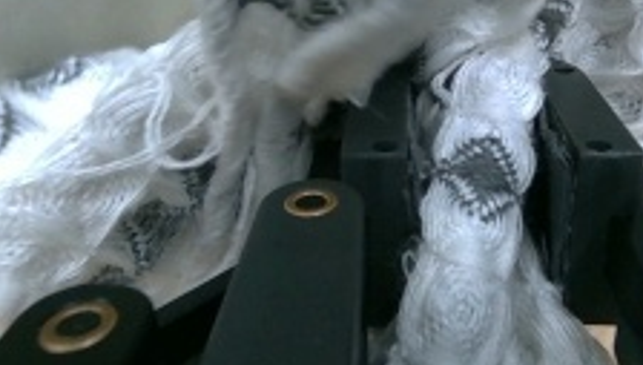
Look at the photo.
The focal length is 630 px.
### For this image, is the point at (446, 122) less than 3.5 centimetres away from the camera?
No

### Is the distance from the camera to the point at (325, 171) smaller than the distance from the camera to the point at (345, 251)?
No

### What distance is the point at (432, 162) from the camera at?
Roughly 8.5 centimetres

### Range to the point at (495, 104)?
Roughly 8.4 centimetres

